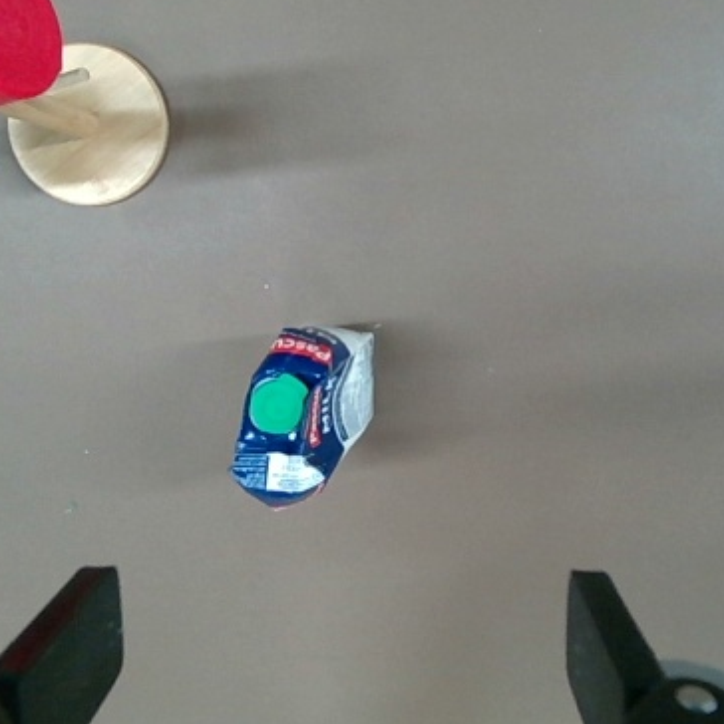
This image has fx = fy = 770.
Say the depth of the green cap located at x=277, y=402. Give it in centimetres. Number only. 44.9
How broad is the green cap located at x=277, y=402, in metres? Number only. 0.032
